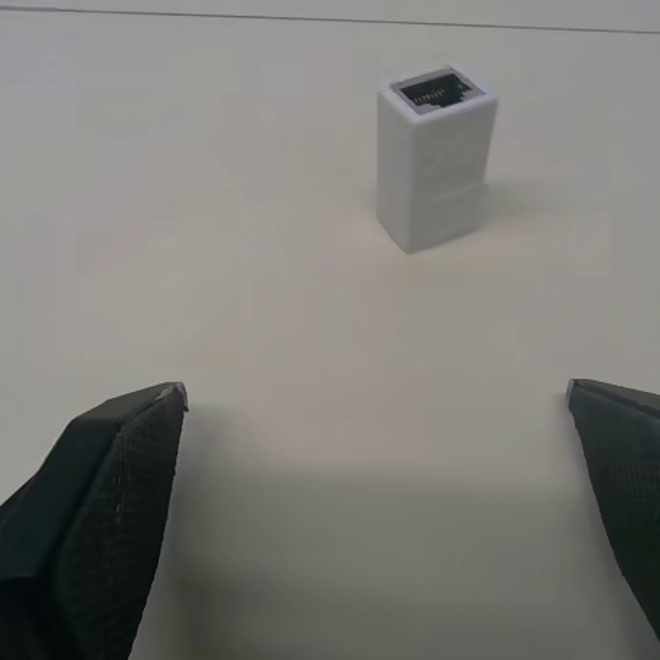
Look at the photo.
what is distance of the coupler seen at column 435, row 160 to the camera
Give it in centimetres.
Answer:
11.5cm.
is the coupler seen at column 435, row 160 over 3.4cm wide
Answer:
No.
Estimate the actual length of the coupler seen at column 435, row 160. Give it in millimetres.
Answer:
38mm.
